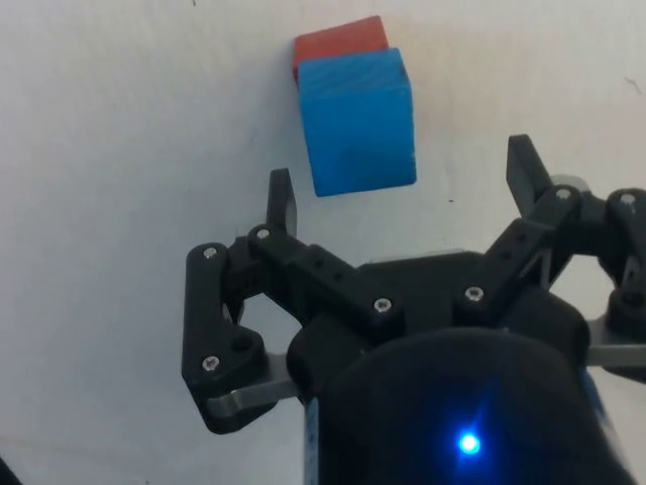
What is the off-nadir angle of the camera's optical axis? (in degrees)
36 degrees.

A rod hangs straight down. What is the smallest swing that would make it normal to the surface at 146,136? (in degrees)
0 degrees.

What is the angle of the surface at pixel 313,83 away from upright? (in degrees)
2 degrees.

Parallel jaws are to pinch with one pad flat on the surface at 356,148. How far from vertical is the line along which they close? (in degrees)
3 degrees.

